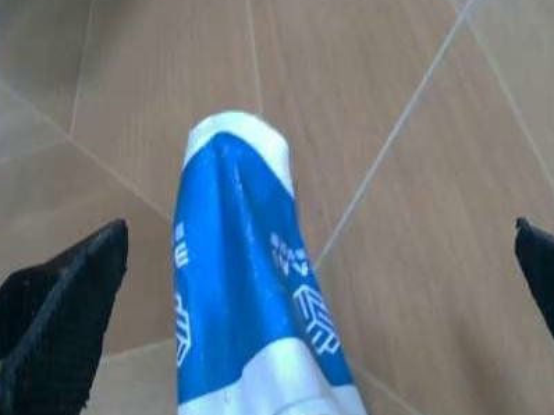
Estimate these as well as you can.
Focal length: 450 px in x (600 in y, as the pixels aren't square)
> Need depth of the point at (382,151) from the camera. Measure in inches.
10.7 in
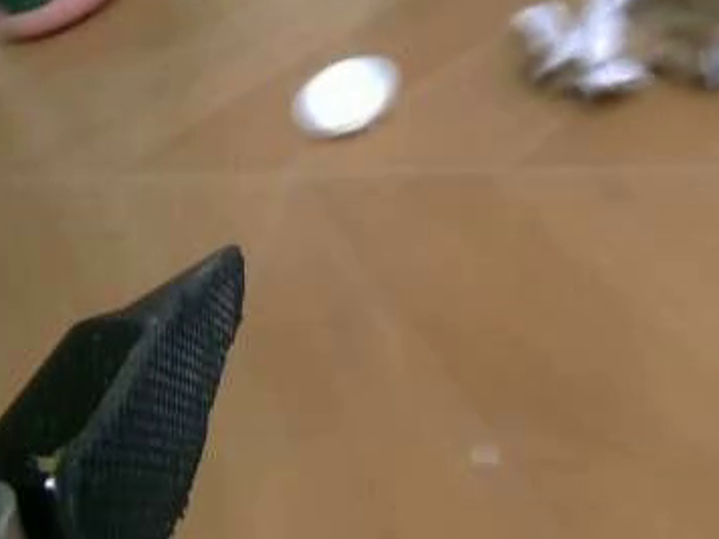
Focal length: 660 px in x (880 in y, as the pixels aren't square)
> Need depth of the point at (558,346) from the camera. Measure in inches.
17.8 in
